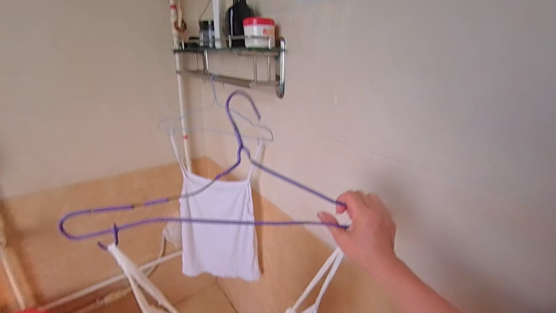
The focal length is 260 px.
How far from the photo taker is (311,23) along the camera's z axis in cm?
60.8

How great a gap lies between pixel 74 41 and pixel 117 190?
0.59m

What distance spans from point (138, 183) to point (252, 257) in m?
0.59

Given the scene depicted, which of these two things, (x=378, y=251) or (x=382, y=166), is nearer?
(x=378, y=251)

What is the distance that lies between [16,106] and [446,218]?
1.29 meters

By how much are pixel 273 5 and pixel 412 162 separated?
1.747 feet

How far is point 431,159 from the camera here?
45.2cm

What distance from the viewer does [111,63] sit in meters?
1.07

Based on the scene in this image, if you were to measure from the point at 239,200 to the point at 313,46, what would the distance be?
55.2 cm

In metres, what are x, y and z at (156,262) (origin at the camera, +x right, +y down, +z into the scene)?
(-0.598, 0.521, 1.265)

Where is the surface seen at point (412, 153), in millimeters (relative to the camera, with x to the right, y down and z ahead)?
(251, -6, 480)

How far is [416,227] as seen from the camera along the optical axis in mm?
529

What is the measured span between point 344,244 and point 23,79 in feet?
3.82

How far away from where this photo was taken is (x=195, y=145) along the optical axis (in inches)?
48.29

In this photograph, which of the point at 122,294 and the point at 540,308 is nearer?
the point at 540,308

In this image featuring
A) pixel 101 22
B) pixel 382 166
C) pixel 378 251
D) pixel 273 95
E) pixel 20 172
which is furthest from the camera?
pixel 101 22

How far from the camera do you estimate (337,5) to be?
1.769 feet

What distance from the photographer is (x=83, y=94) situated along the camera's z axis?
102.7 centimetres

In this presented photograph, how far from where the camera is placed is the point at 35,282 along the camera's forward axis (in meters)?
0.99

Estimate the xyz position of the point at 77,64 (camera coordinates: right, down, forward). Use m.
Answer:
(-0.774, -0.357, 0.994)

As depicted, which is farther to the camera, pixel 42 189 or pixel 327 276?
pixel 42 189

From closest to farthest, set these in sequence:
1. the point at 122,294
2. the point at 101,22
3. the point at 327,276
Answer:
the point at 327,276 < the point at 101,22 < the point at 122,294

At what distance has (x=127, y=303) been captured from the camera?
1179mm
